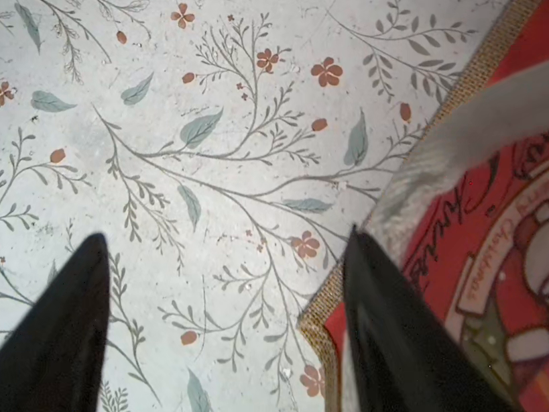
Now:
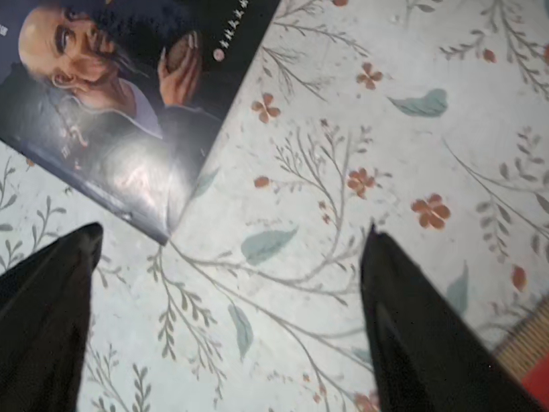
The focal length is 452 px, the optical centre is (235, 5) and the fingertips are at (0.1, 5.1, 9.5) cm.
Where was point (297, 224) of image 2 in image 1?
[222, 106]
